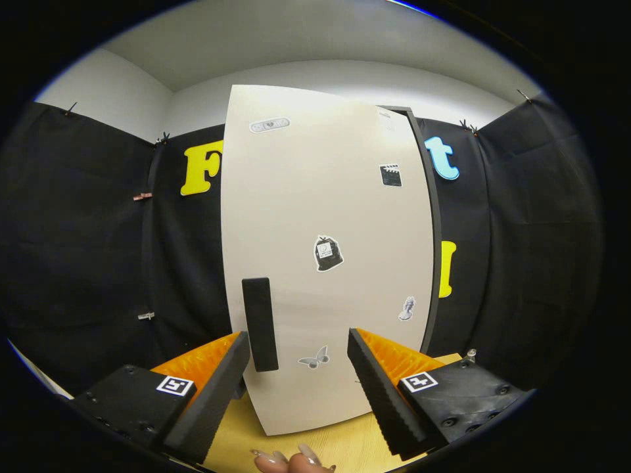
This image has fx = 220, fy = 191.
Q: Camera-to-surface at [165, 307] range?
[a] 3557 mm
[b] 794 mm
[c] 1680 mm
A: [b] 794 mm
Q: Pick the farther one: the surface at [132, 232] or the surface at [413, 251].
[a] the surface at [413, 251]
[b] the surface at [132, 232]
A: [b] the surface at [132, 232]
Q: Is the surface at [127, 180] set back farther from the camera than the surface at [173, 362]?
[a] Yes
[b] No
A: [a] Yes
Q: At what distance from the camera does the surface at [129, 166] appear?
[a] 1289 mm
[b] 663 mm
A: [b] 663 mm
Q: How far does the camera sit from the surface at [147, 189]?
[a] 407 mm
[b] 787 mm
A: [b] 787 mm
